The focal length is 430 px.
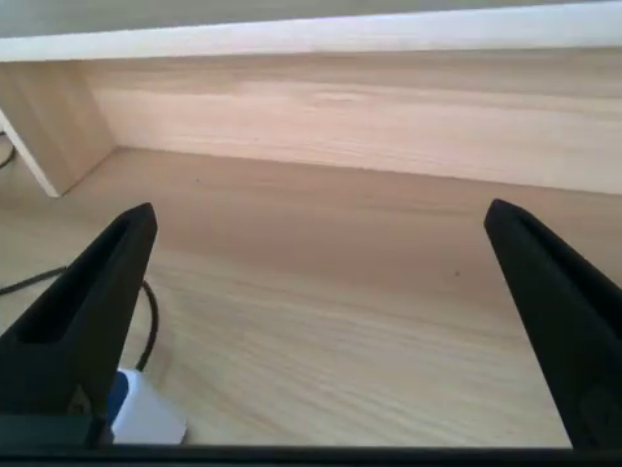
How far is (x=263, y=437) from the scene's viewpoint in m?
0.231

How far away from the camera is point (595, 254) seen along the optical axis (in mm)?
307

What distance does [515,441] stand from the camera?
22.2 cm

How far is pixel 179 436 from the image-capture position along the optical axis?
238 mm
